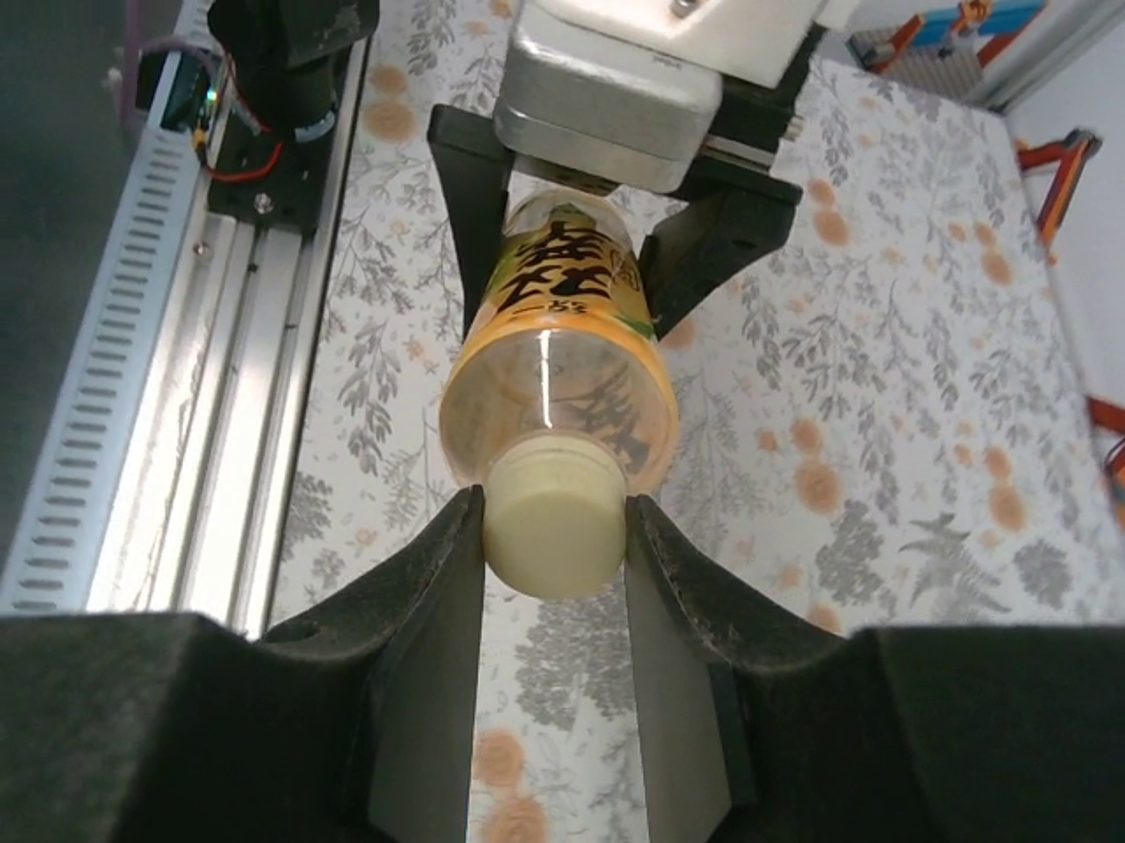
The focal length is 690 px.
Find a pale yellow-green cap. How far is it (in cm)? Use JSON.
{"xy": [558, 520], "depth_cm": 13.8}
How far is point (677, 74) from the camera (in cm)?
12.9
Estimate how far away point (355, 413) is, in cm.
44.4
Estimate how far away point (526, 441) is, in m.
0.15
